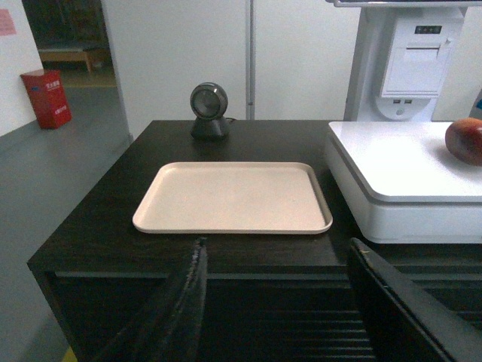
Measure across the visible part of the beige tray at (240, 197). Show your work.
Physical size ≈ 30.3 cm
Endpoints: (144, 197), (323, 197)
Size in the image = 323 − 144 = 179 px
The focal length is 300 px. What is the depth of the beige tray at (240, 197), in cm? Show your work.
Distance = focal length × physical size ÷ size in the image = 300 × 30.3 ÷ 179 = 50.8 cm
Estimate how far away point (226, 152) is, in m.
0.69
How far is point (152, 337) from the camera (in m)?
0.06
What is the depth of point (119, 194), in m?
0.54
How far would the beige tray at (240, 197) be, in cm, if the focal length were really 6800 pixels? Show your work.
Distance = focal length × physical size ÷ size in the image = 6800 × 30.3 ÷ 179 = 1151.1 cm
